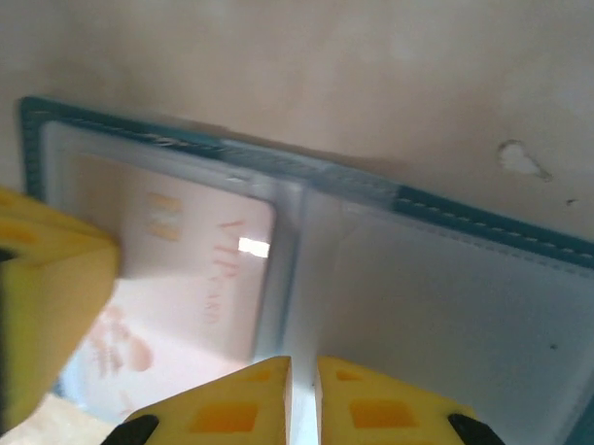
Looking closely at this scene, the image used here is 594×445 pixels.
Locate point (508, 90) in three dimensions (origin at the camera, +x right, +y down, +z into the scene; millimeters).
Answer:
(42, -26, 74)

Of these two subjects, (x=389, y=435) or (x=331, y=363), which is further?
(x=331, y=363)

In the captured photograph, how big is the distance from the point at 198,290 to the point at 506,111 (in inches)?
3.17

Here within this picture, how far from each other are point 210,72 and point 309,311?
61mm

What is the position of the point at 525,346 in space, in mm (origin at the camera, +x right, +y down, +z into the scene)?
(51, 28, 84)

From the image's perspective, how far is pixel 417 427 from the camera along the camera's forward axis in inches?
2.36

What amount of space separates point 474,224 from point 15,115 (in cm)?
12.3

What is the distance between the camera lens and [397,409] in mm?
69

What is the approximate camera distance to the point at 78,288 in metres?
0.080

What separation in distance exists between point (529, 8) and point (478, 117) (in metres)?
0.020

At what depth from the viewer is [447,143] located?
0.263ft

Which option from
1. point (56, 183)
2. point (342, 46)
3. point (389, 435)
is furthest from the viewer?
point (56, 183)

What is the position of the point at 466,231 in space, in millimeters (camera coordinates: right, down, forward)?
(36, 2, 81)

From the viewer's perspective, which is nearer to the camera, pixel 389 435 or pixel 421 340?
pixel 389 435

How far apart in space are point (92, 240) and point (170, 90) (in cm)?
4.0

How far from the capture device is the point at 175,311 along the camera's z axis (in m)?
0.102

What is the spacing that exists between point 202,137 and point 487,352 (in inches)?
3.30

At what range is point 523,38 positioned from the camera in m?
0.071

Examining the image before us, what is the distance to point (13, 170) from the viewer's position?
0.113 m

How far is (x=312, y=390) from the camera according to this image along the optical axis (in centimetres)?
10.0

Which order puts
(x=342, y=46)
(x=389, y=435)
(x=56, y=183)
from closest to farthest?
(x=389, y=435) → (x=342, y=46) → (x=56, y=183)

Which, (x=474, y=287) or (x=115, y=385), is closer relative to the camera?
(x=474, y=287)

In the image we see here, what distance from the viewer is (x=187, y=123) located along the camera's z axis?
0.094 meters
